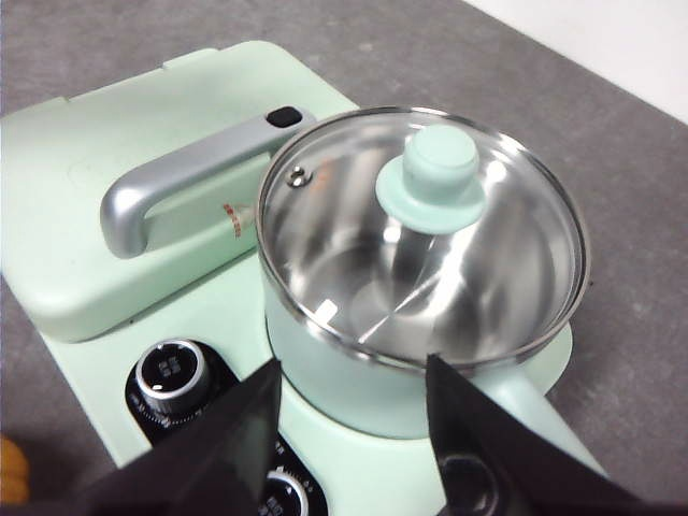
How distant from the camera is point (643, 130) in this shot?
53.9cm

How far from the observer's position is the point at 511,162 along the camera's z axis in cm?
25.7

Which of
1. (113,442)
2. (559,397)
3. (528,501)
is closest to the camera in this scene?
(528,501)

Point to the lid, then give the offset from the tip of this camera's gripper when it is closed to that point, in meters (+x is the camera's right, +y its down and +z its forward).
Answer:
(441, 177), offset (0.034, -0.061, 0.070)

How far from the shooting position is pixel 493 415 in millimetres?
89

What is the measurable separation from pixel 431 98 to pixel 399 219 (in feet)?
1.227

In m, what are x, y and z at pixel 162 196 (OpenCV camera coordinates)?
(-0.099, -0.032, 0.254)

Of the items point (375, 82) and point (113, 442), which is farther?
point (375, 82)

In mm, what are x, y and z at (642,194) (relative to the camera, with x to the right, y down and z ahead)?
(282, -61, 474)

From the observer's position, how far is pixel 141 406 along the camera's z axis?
0.815 ft

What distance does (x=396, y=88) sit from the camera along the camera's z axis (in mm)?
543

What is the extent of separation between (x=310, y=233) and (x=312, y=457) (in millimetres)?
117

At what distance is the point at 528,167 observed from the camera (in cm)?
25.3

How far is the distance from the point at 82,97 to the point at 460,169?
29.6 cm

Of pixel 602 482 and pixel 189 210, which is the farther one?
pixel 189 210

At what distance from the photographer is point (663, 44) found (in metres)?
0.538

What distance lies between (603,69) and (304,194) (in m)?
0.515

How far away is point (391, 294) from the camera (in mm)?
304

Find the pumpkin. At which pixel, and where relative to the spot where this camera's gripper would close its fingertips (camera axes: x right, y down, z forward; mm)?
(12, 473), offset (-172, 80, 119)
